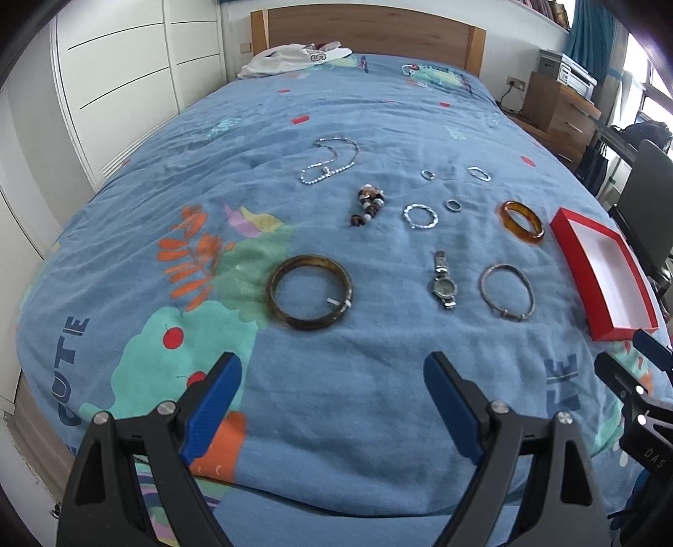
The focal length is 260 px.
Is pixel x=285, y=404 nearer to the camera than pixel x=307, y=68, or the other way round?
That's pixel x=285, y=404.
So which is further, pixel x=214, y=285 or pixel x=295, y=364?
Pixel x=214, y=285 is the more distant one.
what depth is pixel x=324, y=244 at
I'd say 258 mm.
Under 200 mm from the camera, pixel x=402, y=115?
nope
